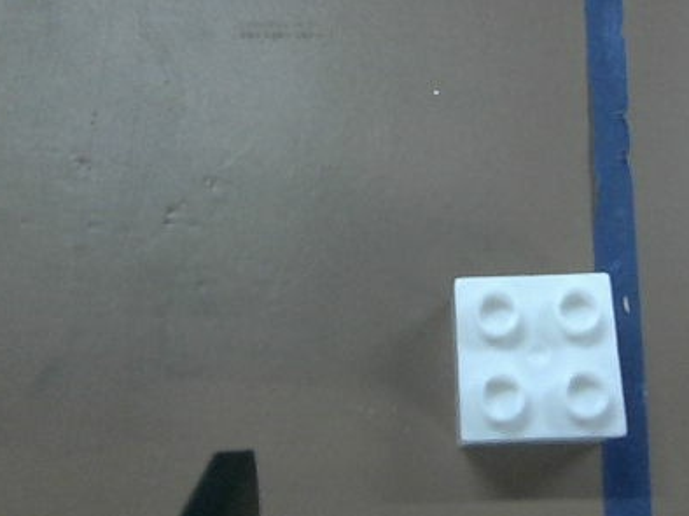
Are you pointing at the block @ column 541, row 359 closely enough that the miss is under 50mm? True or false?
True
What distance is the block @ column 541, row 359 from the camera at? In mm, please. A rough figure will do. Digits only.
159
